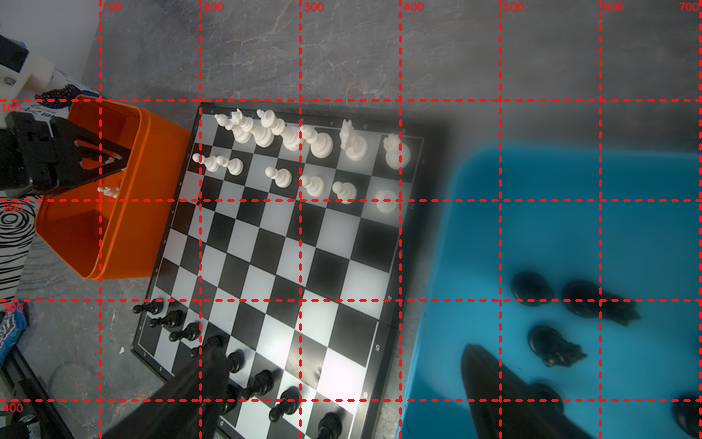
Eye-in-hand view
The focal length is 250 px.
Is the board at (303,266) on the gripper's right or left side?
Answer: left
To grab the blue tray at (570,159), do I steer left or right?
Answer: right
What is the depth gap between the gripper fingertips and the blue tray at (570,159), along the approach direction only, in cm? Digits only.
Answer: 5.3
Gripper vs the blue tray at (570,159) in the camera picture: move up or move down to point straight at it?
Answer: up
